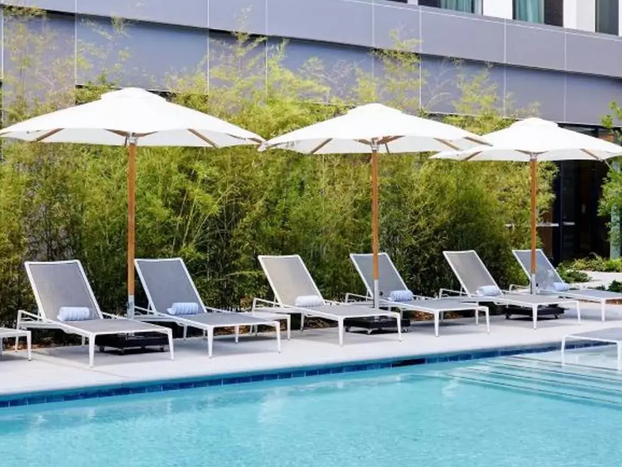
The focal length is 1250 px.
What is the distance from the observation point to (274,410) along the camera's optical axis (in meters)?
9.67

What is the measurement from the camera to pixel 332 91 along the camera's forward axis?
20.1m

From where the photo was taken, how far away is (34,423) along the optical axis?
365 inches

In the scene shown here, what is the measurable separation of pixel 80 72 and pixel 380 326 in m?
6.47

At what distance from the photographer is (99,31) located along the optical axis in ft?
57.9

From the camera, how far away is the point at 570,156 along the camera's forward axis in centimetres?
1453

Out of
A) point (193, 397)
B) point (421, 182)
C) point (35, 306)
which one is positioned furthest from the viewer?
point (421, 182)

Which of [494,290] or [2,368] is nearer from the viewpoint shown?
[2,368]

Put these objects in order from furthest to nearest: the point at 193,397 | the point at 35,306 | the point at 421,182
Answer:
the point at 421,182 > the point at 35,306 > the point at 193,397

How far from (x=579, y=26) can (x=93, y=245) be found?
1844 centimetres

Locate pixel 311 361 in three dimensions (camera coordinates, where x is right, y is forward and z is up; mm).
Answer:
(18, 11271, -1118)

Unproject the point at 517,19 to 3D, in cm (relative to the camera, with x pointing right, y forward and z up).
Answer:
(446, 2679, 465)

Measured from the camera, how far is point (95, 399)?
33.1 ft

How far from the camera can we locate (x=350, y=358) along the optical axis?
452 inches

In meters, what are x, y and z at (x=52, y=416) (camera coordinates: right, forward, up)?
(-1.83, 9.54, -1.30)

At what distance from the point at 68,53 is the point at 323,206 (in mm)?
5306

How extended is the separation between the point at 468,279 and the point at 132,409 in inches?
226

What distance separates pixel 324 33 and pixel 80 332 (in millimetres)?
9768

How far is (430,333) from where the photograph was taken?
1337 centimetres

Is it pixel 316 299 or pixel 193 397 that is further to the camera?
pixel 316 299

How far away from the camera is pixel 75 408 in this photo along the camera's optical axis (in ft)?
32.2

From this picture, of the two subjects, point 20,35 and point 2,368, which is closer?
point 2,368

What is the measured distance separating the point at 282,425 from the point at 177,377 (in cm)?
163
